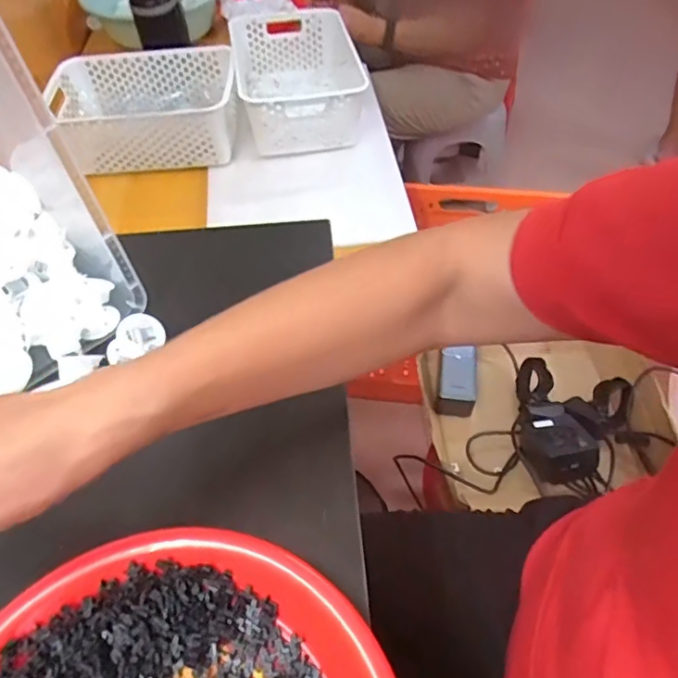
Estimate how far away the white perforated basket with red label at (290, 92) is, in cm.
102.6
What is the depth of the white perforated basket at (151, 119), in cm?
97.2
